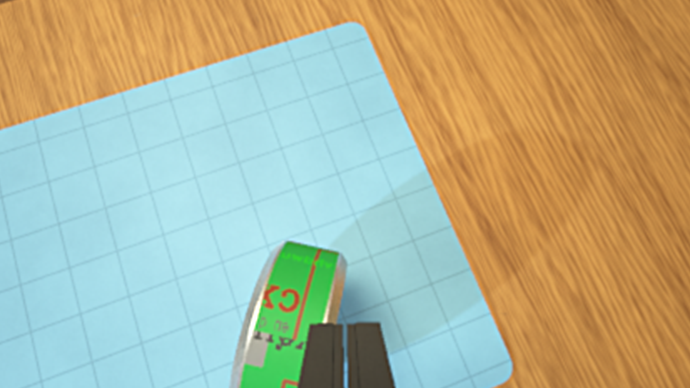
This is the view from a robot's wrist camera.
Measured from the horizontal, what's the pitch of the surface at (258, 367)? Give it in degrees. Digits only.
14
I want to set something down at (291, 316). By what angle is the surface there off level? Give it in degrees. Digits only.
13
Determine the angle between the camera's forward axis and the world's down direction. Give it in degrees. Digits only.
16
